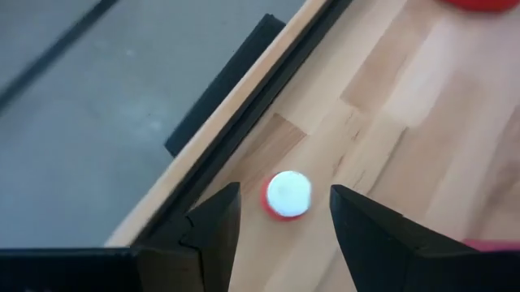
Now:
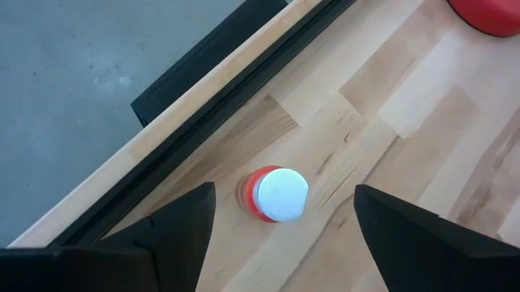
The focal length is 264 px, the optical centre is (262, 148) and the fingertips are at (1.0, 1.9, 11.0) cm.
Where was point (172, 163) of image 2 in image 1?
[201, 184]
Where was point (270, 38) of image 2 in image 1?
[270, 63]
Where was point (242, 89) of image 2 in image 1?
[251, 112]
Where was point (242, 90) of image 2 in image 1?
[251, 113]
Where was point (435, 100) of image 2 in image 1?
[438, 87]
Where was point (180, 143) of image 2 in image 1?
[205, 166]
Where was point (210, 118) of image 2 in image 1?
[228, 141]
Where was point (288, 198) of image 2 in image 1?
[294, 196]
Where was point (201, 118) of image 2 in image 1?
[221, 142]
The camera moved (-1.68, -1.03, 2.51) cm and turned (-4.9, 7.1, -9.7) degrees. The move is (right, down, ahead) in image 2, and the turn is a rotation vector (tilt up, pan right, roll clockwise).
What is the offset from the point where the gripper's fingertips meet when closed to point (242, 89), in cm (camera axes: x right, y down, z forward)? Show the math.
In image 1: (251, 112)
Lens distortion: small
Without the rotation = (251, 112) rotated by (4.9, -7.1, 9.7) degrees = (226, 84)
Parallax in x = 226 − 242 = -16 px
Pixels from centre = 226 − 262 = -36 px
Depth = (focal length × move right − pixels from centre × move ahead) ÷ parallax = (264 × (-1.68) − (-36) × 2.51) ÷ (-16) = (-443.52 − (-90.36)) ÷ (-16) = -353.16 ÷ (-16) = 22.1 cm
Right of the camera = (x − centre x) × depth ÷ focal length = (242 − 262) × 22.1 ÷ 264 = -1.7 cm
Down from the camera = (y − centre y) × depth ÷ focal length = (89 − 148) × 22.1 ÷ 264 = -4.9 cm
From the fingertips = (right, down, depth) − fingertips = (-1.7, -4.9, 22.1) − (1.0, 1.9, 11.0) = (-2.7, -6.8, 11.1) cm
Would the fingertips close on that exact spot? no
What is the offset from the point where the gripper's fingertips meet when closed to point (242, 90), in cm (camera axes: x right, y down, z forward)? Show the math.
In image 1: (251, 113)
Lens distortion: small
Without the rotation = (251, 113) rotated by (4.9, -7.1, 9.7) degrees = (226, 85)
Parallax in x = 226 − 242 = -16 px
Pixels from centre = 226 − 262 = -36 px
Depth = (focal length × move right − pixels from centre × move ahead) ÷ parallax = (264 × (-1.68) − (-36) × 2.51) ÷ (-16) = (-443.52 − (-90.36)) ÷ (-16) = -353.16 ÷ (-16) = 22.1 cm
Right of the camera = (x − centre x) × depth ÷ focal length = (242 − 262) × 22.1 ÷ 264 = -1.7 cm
Down from the camera = (y − centre y) × depth ÷ focal length = (90 − 148) × 22.1 ÷ 264 = -4.9 cm
From the fingertips = (right, down, depth) − fingertips = (-1.7, -4.9, 22.1) − (1.0, 1.9, 11.0) = (-2.7, -6.8, 11.1) cm
Would the fingertips close on that exact spot? no
